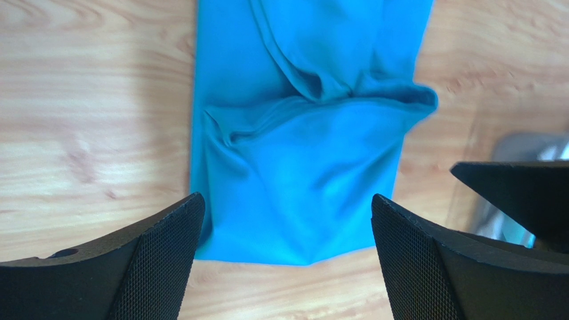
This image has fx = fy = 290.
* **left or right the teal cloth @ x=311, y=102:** Right
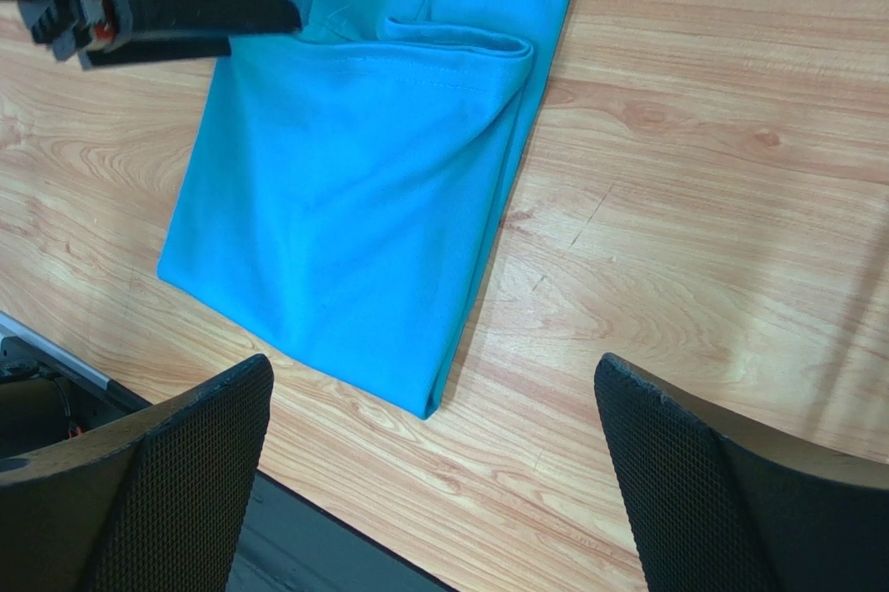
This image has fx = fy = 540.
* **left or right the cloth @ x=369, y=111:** Left
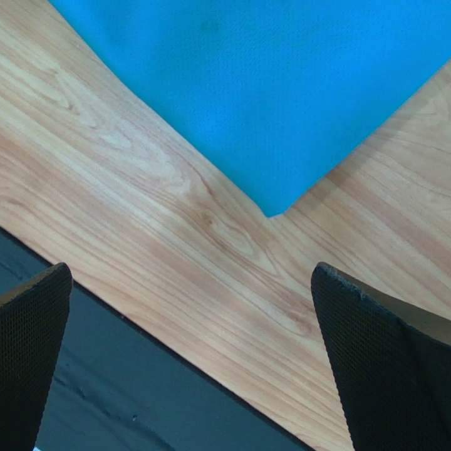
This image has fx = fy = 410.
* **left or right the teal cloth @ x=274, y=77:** Right
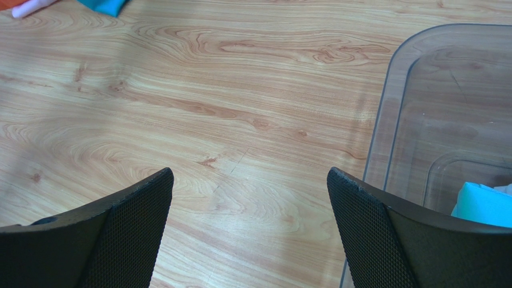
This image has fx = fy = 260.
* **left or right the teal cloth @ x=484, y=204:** Right
